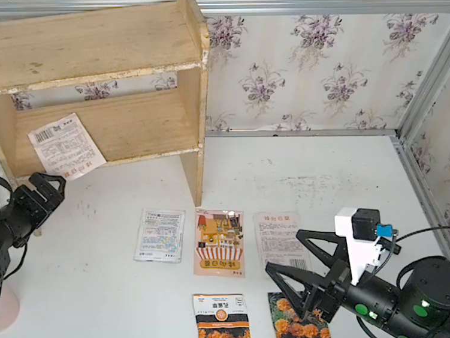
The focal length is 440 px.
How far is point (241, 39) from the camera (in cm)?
106.6
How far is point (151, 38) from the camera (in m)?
0.790
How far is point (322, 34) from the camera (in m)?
1.057
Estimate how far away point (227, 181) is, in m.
1.132
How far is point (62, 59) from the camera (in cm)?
75.4
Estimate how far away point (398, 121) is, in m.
1.259
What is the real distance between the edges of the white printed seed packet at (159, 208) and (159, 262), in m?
0.135
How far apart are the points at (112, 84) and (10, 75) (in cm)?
45.3
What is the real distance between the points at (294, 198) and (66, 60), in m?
0.645
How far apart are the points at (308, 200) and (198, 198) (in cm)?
28.1
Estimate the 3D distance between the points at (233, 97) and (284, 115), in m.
0.164
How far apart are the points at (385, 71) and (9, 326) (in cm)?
107.4
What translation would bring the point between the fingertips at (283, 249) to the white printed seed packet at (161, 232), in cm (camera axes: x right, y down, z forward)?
-19.4, 2.7, 39.7
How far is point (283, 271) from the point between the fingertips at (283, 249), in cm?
6.0
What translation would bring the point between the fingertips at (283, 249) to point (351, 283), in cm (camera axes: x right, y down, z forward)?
6.9, 3.1, -7.1
